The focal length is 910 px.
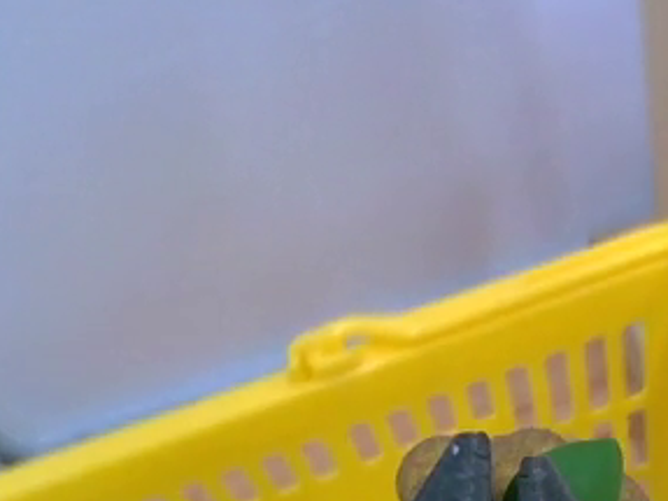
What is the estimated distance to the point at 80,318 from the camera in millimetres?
615

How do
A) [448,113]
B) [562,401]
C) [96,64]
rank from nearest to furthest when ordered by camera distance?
[562,401] < [96,64] < [448,113]

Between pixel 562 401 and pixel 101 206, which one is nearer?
pixel 562 401

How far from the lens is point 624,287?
31.1cm

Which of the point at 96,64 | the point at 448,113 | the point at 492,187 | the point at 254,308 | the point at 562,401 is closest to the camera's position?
the point at 562,401

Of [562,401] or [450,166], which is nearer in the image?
[562,401]

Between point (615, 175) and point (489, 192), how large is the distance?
8.7 cm

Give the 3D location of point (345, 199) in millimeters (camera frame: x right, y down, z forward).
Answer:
(9, -31, 580)

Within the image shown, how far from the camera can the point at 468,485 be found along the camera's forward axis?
0.116 metres

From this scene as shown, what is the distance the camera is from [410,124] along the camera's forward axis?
1.796 feet

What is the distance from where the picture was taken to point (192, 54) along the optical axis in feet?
1.650

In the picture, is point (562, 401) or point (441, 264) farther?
point (441, 264)

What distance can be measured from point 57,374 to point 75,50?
0.793 feet

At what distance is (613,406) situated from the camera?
348 millimetres

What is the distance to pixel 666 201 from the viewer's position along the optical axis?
38.7 cm

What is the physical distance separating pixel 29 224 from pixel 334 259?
179 millimetres

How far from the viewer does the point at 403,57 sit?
0.519 m

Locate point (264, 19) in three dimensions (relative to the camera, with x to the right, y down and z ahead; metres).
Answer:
(-0.033, -0.117, 0.495)

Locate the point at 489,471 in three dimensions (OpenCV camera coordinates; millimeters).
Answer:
(21, 31, 123)

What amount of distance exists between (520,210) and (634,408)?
267 mm

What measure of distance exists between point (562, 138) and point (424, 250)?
0.118 metres

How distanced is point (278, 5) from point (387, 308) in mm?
236

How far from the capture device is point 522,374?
0.346 metres
